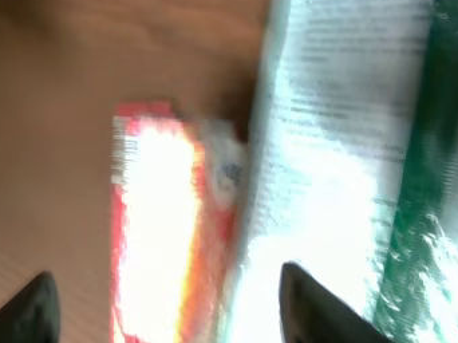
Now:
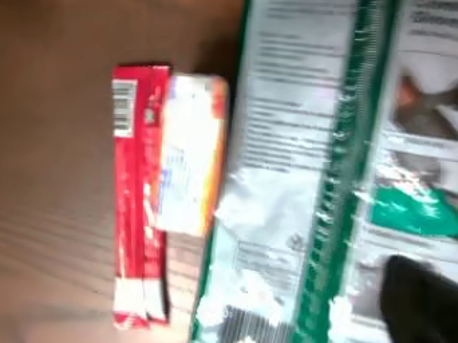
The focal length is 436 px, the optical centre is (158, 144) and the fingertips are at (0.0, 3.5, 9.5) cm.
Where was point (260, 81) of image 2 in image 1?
[289, 146]
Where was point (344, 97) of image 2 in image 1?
[409, 175]
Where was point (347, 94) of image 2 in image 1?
[413, 171]
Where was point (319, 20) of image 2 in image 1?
[372, 63]
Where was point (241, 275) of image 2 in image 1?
out of view
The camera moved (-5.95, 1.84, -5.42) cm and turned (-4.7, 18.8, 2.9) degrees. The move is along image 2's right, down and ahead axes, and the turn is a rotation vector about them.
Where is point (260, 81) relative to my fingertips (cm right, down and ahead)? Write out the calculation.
Match in image 1: (289, 146)
Lens distortion: small
Without the rotation = (289, 146) rotated by (4.7, -18.8, -2.9) degrees = (141, 108)
Parallax in x = 141 - 260 = -119 px
Pixels from centre = 141 - 158 = -17 px
Depth = (focal length * move right - pixels from centre * move ahead) / parallax = (436 * (-5.95) - (-17) * (-5.42)) / (-119) = (-2594.2 - 92.14) / (-119) = -2686.34 / (-119) = 22.6 cm
Right of the camera = (x - centre x) * depth / focal length = (260 - 158) * 22.6 / 436 = 5.3 cm
Down from the camera = (y - centre y) * depth / focal length = (81 - 144) * 22.6 / 436 = -3.3 cm
Offset = (right, down, depth) - fingertips = (5.3, -3.3, 22.6) - (0.0, 3.5, 9.5) = (5.3, -6.8, 13.1) cm
Between the fingers? no
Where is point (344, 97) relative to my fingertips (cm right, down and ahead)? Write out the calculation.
Match in image 1: (409, 175)
Lens distortion: small
Without the rotation = (409, 175) rotated by (4.7, -18.8, -2.9) degrees = (244, 130)
Parallax in x = 244 - 344 = -100 px
Pixels from centre = 244 - 158 = 86 px
Depth = (focal length * move right - pixels from centre * move ahead) / parallax = (436 * (-5.95) - 86 * (-5.42)) / (-100) = (-2594.2 - (-466.12)) / (-100) = -2128.08 / (-100) = 21.3 cm
Right of the camera = (x - centre x) * depth / focal length = (344 - 158) * 21.3 / 436 = 9.1 cm
Down from the camera = (y - centre y) * depth / focal length = (97 - 144) * 21.3 / 436 = -2.3 cm
Offset = (right, down, depth) - fingertips = (9.1, -2.3, 21.3) - (0.0, 3.5, 9.5) = (9.1, -5.8, 11.8) cm
Between the fingers? no
